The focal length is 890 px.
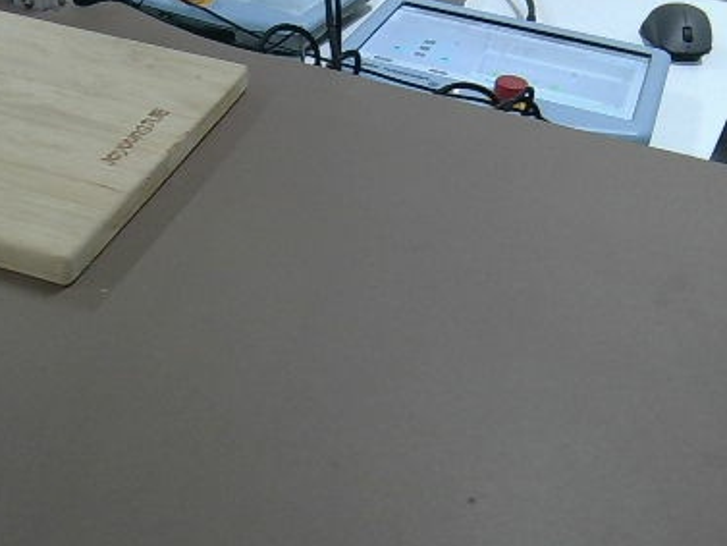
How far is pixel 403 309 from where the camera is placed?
0.432 m

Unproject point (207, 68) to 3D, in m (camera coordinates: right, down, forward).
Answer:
(-0.101, -0.131, 0.579)

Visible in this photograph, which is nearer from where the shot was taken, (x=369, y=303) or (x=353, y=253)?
(x=369, y=303)

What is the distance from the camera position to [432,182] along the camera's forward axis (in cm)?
53.3

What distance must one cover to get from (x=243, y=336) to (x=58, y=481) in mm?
111

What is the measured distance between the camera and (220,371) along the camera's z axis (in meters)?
0.379

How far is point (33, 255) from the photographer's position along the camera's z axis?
406 millimetres

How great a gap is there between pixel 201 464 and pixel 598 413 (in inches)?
6.82

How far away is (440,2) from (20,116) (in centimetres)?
59.1

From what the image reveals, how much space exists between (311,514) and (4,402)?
0.133 metres

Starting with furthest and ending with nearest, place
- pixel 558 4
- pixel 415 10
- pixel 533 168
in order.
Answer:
pixel 558 4 → pixel 415 10 → pixel 533 168

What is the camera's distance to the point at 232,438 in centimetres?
34.9

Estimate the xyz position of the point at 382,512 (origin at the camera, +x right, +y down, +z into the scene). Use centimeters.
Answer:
(0.7, 9.0, 33.1)

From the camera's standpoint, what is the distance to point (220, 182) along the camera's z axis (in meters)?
0.503

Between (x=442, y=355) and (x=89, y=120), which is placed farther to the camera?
(x=89, y=120)

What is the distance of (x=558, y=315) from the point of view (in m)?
0.445

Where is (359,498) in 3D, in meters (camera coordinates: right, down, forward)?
(-0.001, 0.086, 0.334)

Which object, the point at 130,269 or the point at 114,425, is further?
the point at 130,269

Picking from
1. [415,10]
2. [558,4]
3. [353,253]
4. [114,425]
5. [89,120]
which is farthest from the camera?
[558,4]

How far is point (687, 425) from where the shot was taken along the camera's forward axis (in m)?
0.393

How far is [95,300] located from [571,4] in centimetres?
84.1

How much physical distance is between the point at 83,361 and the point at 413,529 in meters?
0.157

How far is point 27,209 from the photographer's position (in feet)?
1.409
